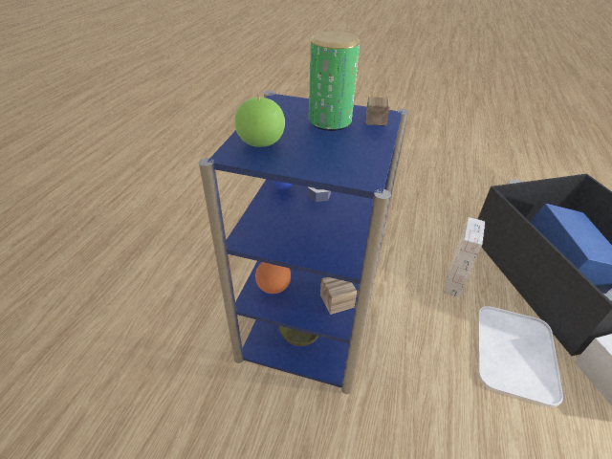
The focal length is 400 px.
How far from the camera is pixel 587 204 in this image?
42.96 inches

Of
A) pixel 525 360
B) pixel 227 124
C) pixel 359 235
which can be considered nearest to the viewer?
pixel 359 235

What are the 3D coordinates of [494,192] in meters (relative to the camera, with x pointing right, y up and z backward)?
(0.486, 0.095, -1.018)

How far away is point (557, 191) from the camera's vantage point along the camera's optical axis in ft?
3.60

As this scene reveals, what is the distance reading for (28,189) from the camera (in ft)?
4.12

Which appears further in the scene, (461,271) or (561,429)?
(461,271)

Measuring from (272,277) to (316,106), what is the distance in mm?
309

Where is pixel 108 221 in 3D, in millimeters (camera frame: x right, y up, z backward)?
(-574, 24, -1151)

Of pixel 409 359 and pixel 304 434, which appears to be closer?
pixel 304 434

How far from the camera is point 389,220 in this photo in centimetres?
118.3

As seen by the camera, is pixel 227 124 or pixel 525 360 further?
pixel 227 124

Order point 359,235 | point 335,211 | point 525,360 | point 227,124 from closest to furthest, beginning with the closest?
1. point 359,235
2. point 335,211
3. point 525,360
4. point 227,124

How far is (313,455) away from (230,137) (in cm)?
55.5

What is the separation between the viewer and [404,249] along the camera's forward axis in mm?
1091

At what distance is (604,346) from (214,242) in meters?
0.77

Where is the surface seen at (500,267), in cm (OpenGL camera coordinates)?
(51.0, -9.9, -103.6)

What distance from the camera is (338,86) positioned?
54.0 cm

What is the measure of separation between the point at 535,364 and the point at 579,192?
1.826 ft

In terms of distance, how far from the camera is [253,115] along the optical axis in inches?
19.74

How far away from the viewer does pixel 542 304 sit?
911mm

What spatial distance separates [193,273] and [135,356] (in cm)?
24.7

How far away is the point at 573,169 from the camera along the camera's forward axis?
56.01 inches

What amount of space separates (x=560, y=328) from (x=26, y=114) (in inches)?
79.70
